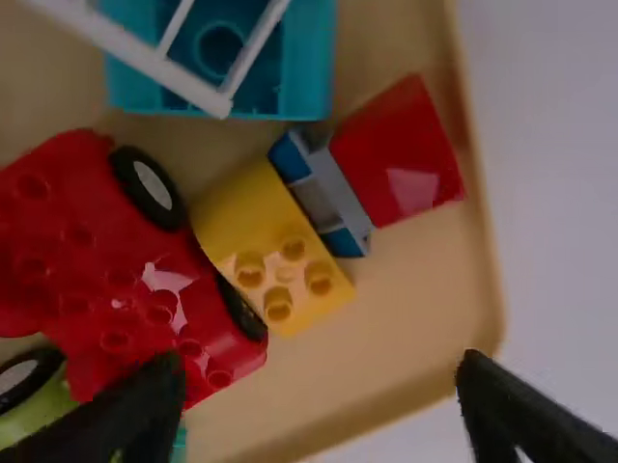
Quick one: depth of point (59, 282)?
A: 0.070 m
B: 0.108 m
C: 0.046 m
Answer: B: 0.108 m
Work out whether point (330, 133) or point (269, 375) is the more distant one.
A: point (269, 375)
B: point (330, 133)
Answer: A: point (269, 375)
Point (440, 248) or point (380, 67): which one is farther away from the camera?
A: point (380, 67)
B: point (440, 248)
Answer: B: point (440, 248)
Could you tell me how far apart point (380, 67) and point (386, 179) really are?
A: 0.068 m
B: 0.038 m
C: 0.122 m
D: 0.021 m
Answer: B: 0.038 m
Find the distance between point (386, 179) and the camera.
A: 0.117 m
B: 0.075 m
C: 0.183 m
Answer: A: 0.117 m
Give the 3D distance separating point (74, 305) and point (269, 375).
A: 0.050 m
B: 0.030 m
C: 0.085 m
Answer: C: 0.085 m
